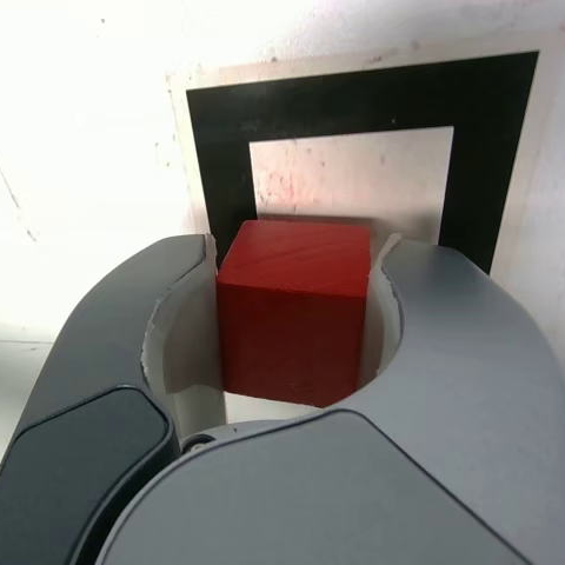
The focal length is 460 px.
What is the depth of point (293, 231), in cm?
14.2
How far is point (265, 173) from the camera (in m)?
0.154
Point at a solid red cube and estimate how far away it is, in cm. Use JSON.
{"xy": [293, 277], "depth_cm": 11.9}
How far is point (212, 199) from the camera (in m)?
0.164
